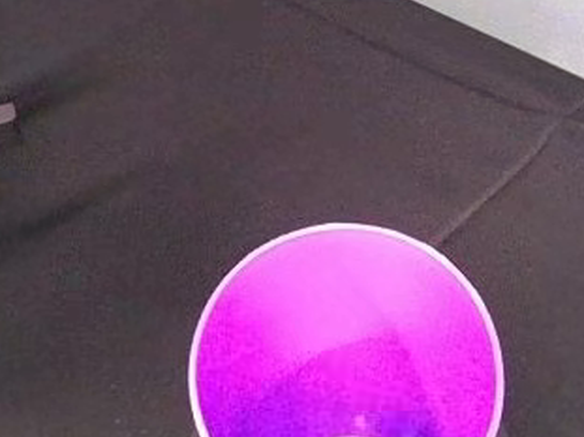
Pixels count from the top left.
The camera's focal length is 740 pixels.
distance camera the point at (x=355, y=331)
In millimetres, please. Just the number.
179
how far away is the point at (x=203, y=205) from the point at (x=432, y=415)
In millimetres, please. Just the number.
216
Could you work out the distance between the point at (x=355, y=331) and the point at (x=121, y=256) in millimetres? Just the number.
204
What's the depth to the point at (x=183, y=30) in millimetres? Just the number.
482
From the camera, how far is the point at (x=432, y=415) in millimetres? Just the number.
181
